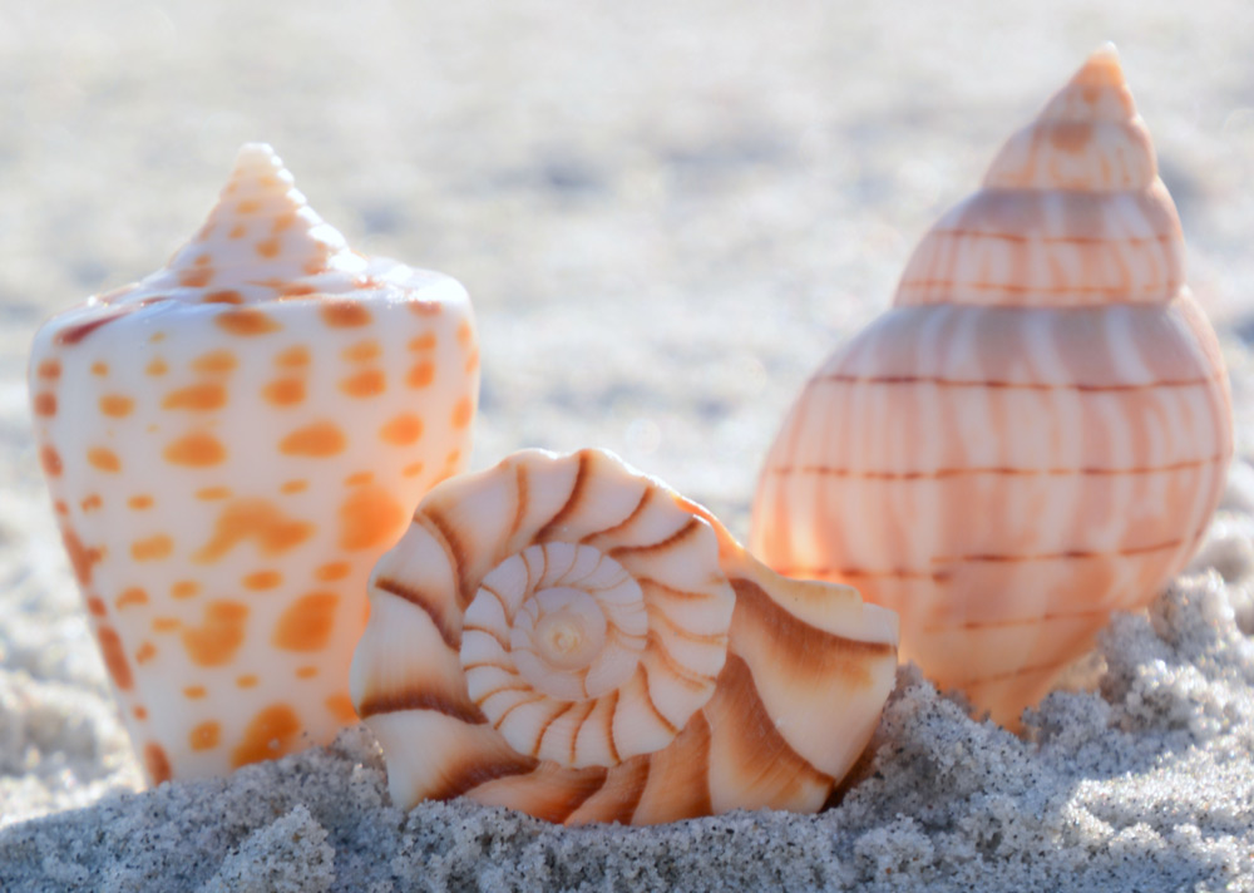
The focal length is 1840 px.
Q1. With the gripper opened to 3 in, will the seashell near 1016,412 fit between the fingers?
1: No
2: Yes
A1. 2

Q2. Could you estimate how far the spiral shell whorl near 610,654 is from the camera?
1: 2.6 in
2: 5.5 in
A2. 2

